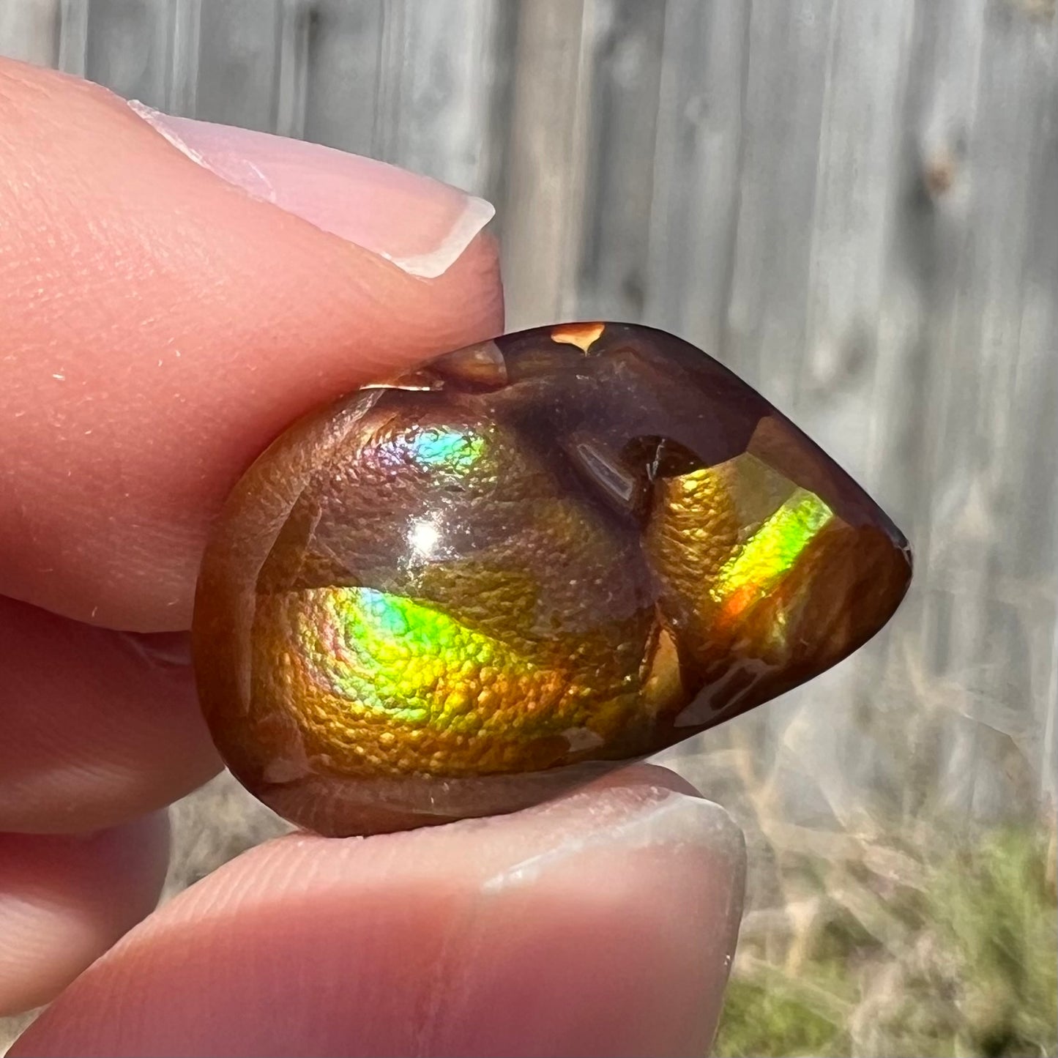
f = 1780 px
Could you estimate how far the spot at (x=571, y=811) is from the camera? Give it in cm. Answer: 5.5 cm.
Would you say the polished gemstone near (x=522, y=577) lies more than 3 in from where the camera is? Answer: No.
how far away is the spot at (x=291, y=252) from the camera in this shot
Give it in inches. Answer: 2.4 in.
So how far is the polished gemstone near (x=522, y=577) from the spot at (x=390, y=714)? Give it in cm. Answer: 0.6 cm.
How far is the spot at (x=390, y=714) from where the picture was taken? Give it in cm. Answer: 5.2 cm.
